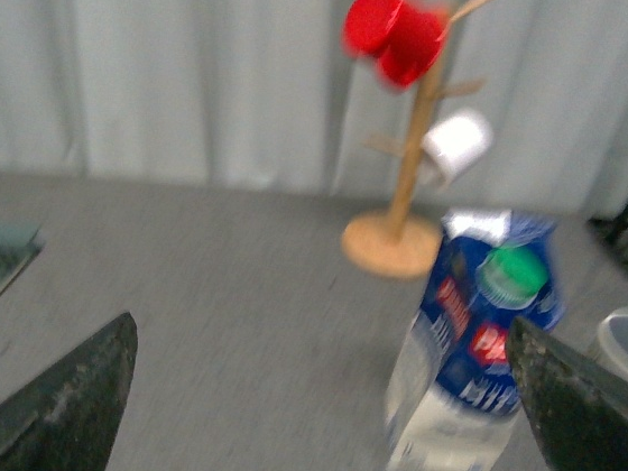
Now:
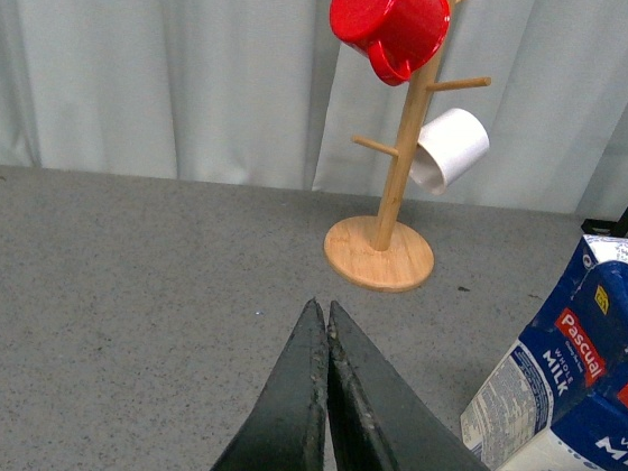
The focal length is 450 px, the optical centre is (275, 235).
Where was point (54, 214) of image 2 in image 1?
[101, 215]
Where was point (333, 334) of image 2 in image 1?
on the gripper
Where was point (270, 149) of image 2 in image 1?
[293, 155]
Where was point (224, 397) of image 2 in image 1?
[251, 365]
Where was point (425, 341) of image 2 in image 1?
hidden
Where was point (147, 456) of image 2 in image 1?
[185, 410]
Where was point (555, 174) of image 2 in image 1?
[561, 174]
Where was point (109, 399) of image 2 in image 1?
[152, 365]
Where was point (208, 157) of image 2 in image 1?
[236, 163]
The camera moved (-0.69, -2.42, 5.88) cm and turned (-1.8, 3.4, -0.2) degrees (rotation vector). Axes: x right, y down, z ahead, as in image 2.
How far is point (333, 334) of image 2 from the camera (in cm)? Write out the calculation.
Same point in image 1: it moves with the camera, so can't triangulate
Estimated depth ≈ 8.6 cm
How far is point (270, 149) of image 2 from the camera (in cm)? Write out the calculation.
Same point in image 1: (293, 155)
Lens distortion: small
Corrected for the turn = (293, 155) rotated by (1.8, -3.4, 0.2) degrees = (267, 140)
Parallax in y = 140 - 149 = -9 px, too small to triangulate
Estimated depth ≈ 62.4 cm
